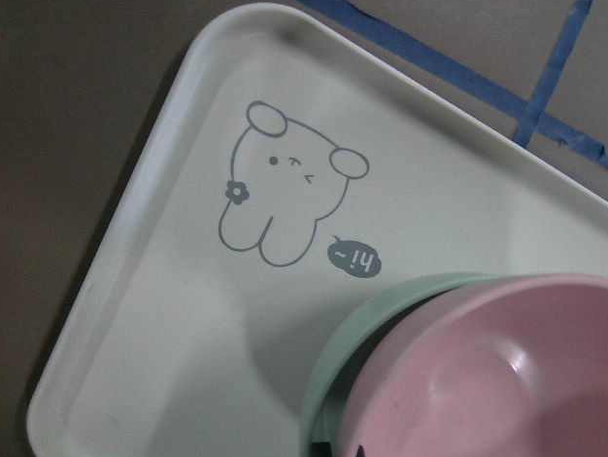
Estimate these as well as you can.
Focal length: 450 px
How far from the camera would you say the spot at pixel (20, 42) is, in m? Roughly is fine.
Answer:
0.17 meters
Does the spot at pixel (412, 118) sit beyond the 0.5 meters mark from the camera? Reply YES or NO.
Answer:
NO
What is the depth value of the spot at pixel (496, 133), in m? Roughly is fine.
Answer:
0.21 meters
Depth to the spot at pixel (219, 301), please. In m, please. Roughly is fine.
Answer:
0.20 meters
Give the depth of the spot at pixel (77, 175) relative to the camera. In m, please. Roughly is fine.
Answer:
0.18 meters
Could you check if the spot at pixel (292, 382) is closer to the camera than 0.1 meters? Reply YES or NO.
Answer:
NO
Tell me how far into the scene the spot at pixel (334, 87) sits, measured from the camera. In m, please. Roughly is fine.
Answer:
0.19 meters
